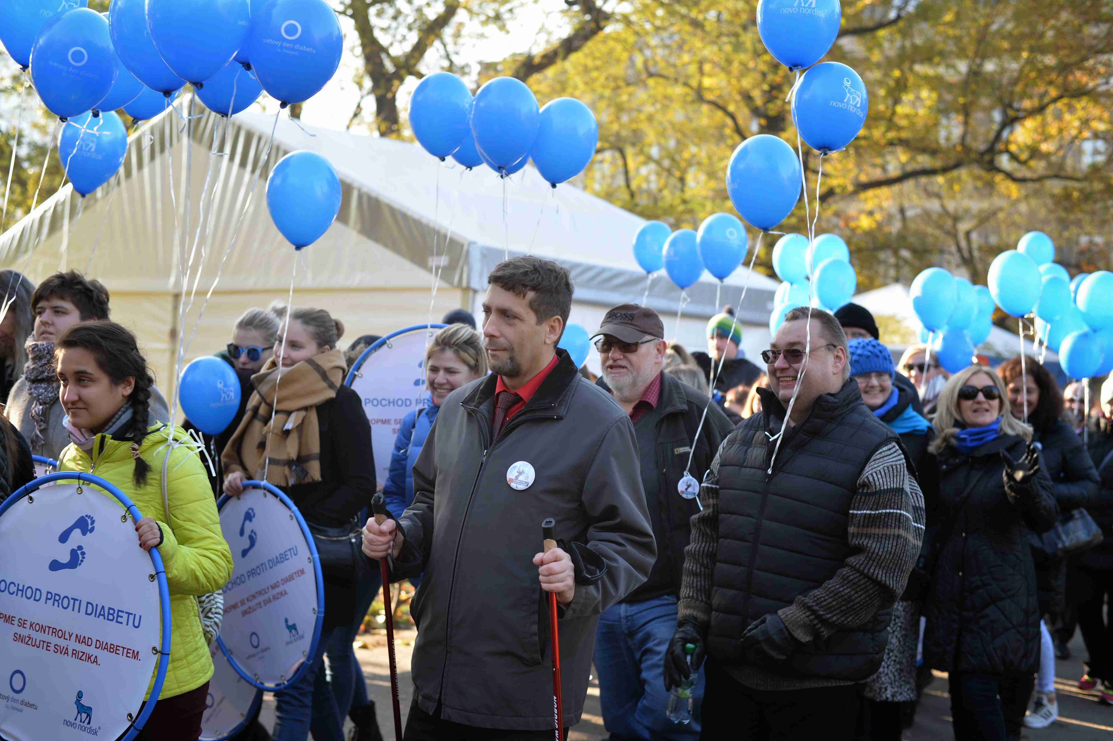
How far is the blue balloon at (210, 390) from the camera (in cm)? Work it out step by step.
Edge pixels: (210, 355), (211, 435)
True size ≈ 36.3 cm
Apparent size = √((211 - 210)² + (435 - 355)²) = 80 px
Focal length ≈ 1010 px
Distance = focal length · true size / apparent size = 1010 · 36.3 / 80 = 458.3 cm
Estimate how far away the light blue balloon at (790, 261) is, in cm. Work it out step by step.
Edge pixels: (793, 232), (793, 283)
True size ≈ 40.0 cm
Apparent size = 283 - 232 = 51 px
Distance = focal length · true size / apparent size = 1010 · 40.0 / 51 = 792.2 cm
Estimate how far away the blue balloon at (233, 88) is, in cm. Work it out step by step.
Edge pixels: (208, 108), (253, 74)
True size ≈ 26.0 cm
Apparent size = √((253 - 208)² + (108 - 74)²) = 56 px
Distance = focal length · true size / apparent size = 1010 · 26.0 / 56 = 468.9 cm
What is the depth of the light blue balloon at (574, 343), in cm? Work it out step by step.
Edge pixels: (567, 323), (580, 368)
True size ≈ 29.7 cm
Apparent size = √((580 - 567)² + (368 - 323)²) = 47 px
Distance = focal length · true size / apparent size = 1010 · 29.7 / 47 = 638.2 cm
